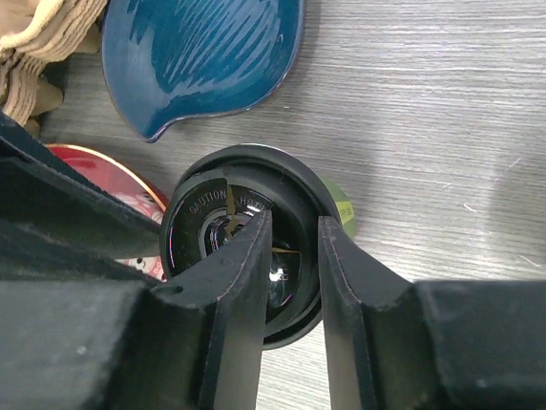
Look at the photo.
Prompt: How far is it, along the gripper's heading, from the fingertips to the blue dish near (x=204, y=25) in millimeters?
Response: 190

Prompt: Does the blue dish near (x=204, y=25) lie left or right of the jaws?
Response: left

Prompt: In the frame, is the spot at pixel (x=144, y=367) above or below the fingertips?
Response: below

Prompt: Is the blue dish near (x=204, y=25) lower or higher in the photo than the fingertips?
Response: higher

